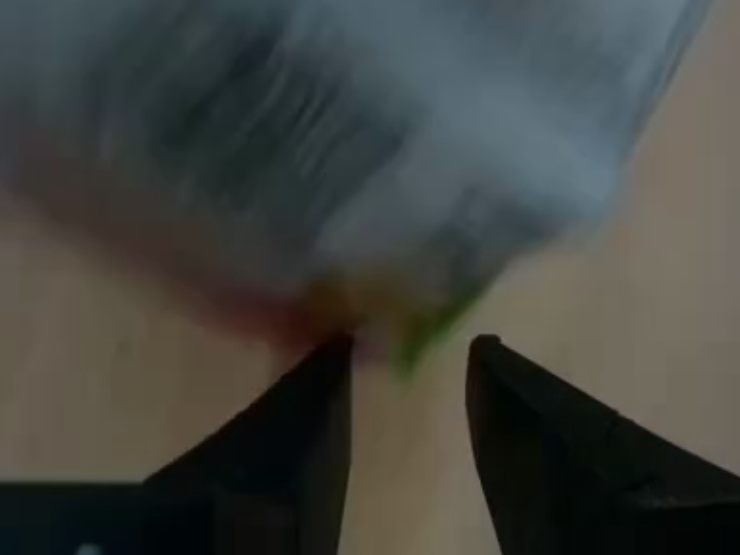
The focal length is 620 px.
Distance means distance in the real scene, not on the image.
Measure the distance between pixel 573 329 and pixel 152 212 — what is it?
0.320 ft

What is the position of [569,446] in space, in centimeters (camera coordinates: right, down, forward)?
(2.2, 1.8, 6.8)

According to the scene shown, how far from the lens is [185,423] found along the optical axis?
0.122 metres

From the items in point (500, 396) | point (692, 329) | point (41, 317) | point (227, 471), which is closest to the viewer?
point (227, 471)

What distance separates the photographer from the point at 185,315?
0.122 m

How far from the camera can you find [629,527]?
5.6cm

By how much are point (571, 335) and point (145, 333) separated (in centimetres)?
9.5

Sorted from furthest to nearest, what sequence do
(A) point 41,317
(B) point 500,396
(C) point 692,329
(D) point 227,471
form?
(C) point 692,329 → (A) point 41,317 → (B) point 500,396 → (D) point 227,471

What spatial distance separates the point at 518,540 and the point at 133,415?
0.074m

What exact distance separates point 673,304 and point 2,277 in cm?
15.0

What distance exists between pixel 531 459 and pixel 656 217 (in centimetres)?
10.0

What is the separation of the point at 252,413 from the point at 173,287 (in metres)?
0.053

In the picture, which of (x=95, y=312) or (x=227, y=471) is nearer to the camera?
(x=227, y=471)

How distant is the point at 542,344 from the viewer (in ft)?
0.476

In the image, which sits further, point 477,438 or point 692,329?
point 692,329

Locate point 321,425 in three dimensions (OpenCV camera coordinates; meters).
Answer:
(-0.006, 0.017, 0.073)

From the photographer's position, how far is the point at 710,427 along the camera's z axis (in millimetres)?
160

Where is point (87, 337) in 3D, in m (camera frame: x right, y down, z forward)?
(-0.053, 0.011, 0.116)

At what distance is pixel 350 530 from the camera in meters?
0.132

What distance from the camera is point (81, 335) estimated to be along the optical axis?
0.380 ft

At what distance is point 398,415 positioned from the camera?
0.135 metres

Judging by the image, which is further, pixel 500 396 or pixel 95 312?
pixel 95 312

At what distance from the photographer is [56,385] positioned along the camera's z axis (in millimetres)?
115
